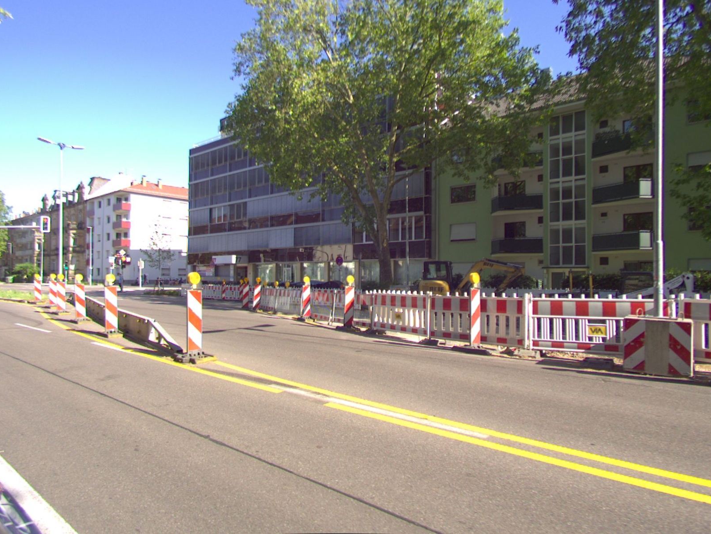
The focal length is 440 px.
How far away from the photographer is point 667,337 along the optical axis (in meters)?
13.6

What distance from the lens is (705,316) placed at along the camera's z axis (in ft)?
22.1

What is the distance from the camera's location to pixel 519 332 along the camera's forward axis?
13667 mm

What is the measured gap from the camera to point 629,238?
83.0ft

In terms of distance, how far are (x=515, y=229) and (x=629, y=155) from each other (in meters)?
9.50

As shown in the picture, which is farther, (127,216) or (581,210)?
(127,216)

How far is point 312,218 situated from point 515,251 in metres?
18.9

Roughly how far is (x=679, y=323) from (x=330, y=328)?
26.8 feet

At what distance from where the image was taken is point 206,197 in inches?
2028

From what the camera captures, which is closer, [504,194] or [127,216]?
[504,194]

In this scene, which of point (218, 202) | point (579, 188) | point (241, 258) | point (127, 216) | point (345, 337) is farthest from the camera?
point (127, 216)

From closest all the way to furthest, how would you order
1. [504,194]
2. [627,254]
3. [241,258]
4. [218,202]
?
[627,254] → [504,194] → [241,258] → [218,202]

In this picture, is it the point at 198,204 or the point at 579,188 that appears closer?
the point at 579,188

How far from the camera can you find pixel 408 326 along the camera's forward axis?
10333 millimetres

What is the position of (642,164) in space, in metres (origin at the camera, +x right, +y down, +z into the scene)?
(16.82, -5.85, 26.65)

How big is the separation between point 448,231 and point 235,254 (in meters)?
25.3

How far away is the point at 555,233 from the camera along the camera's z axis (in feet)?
98.2

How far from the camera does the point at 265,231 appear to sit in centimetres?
4492

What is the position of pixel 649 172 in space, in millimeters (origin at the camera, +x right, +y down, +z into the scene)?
(19274, -5993, 29772)

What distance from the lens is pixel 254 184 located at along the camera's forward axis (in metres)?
47.4

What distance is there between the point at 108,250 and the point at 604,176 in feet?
227

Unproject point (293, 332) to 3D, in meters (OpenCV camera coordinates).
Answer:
(-1.61, 1.65, 11.47)

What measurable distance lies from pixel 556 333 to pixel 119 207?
6932cm
